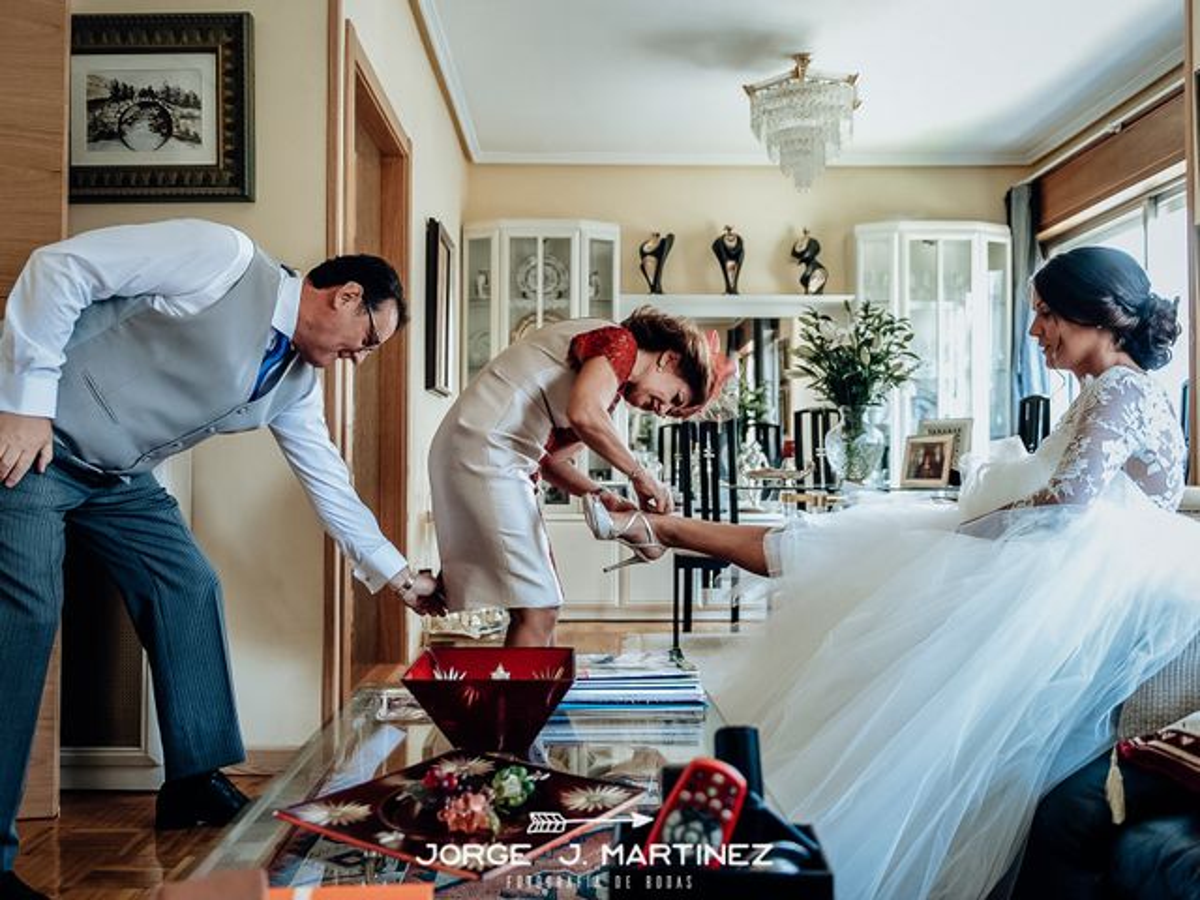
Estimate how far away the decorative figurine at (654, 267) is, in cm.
610.2
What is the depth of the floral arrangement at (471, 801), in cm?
105.2
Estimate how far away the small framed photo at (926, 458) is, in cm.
389.6
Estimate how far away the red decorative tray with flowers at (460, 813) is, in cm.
101.1
